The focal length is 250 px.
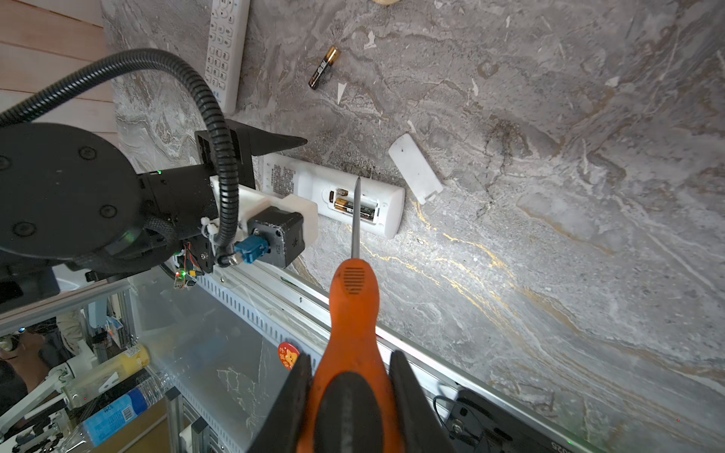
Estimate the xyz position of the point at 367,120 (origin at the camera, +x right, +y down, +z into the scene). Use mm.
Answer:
(22, -95, 251)

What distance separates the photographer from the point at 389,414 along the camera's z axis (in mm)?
69

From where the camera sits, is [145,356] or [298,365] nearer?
[298,365]

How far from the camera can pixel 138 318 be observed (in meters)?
0.720

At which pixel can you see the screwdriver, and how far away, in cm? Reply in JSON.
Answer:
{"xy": [355, 298], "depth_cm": 10.1}

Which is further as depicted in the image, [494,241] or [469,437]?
[469,437]

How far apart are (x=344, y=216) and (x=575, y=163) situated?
191mm

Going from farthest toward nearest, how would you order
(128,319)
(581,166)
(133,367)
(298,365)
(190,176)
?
(128,319)
(133,367)
(190,176)
(581,166)
(298,365)

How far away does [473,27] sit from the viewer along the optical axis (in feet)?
0.629

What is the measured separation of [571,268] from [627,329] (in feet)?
0.170

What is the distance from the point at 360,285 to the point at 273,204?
4.16 inches

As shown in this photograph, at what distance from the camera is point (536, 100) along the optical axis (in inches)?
7.16

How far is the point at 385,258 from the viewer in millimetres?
274

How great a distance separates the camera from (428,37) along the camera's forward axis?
20.9 centimetres

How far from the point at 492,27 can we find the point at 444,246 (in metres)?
0.165

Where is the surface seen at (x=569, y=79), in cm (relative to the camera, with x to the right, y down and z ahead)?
(15.2, -9.1, 17.1)

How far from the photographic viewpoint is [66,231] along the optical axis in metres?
0.115

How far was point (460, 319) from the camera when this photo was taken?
0.804 ft
